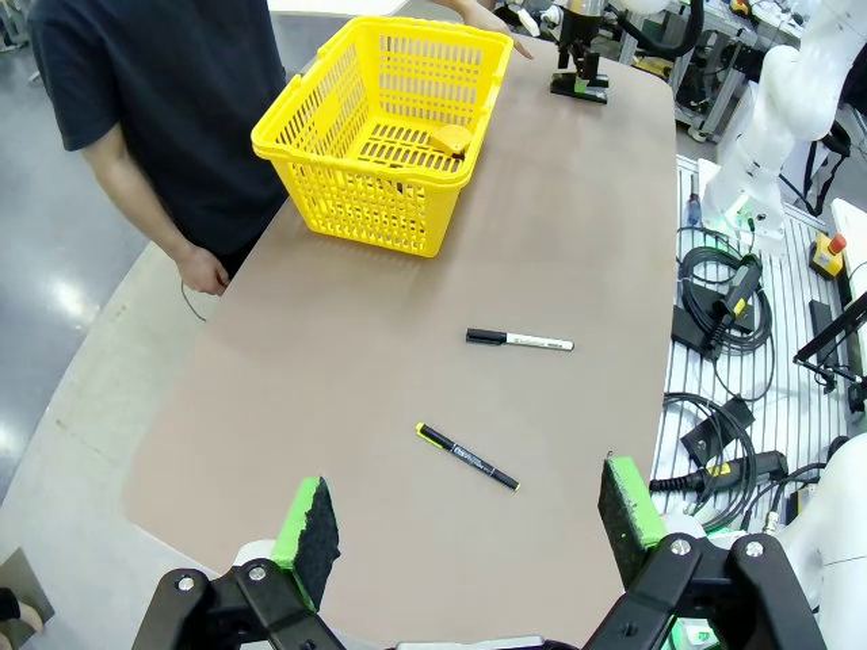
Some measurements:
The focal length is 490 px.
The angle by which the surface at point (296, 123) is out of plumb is 6°.
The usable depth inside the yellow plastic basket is 18.6 centimeters.
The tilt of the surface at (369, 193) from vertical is 8°.
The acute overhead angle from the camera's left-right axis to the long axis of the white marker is 5°.
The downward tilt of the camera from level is 61°.
